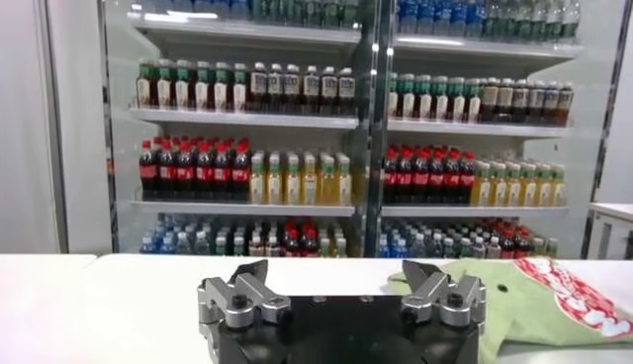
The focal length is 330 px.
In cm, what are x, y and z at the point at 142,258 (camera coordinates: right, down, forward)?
(-31.6, 13.0, 59.0)

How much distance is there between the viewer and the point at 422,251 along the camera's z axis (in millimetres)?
1423

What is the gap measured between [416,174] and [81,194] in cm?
180.0

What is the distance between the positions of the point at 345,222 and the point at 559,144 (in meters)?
1.087

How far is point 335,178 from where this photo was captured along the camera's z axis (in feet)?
4.491

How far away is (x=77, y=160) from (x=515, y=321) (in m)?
2.102

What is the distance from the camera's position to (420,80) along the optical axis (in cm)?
137.1

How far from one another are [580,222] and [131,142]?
1953 millimetres

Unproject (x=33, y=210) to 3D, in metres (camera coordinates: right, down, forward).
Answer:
(-1.584, 0.128, 1.805)

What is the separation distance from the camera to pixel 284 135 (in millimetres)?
1610

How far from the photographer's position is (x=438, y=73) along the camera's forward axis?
1.617 m

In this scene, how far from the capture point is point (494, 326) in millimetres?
416

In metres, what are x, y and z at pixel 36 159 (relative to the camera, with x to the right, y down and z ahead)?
(-1.520, -0.149, 1.750)

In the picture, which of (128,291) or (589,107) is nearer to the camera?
(128,291)

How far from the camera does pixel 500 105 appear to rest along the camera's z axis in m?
1.412

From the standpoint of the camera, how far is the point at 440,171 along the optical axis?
1.403 metres

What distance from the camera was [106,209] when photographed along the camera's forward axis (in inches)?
72.45

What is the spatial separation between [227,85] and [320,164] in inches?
19.15

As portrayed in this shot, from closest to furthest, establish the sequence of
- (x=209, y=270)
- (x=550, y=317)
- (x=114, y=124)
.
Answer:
(x=550, y=317) → (x=209, y=270) → (x=114, y=124)

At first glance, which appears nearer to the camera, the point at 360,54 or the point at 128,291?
the point at 128,291

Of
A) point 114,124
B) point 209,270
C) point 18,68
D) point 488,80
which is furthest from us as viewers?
point 18,68

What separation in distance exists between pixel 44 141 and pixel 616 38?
2.721m
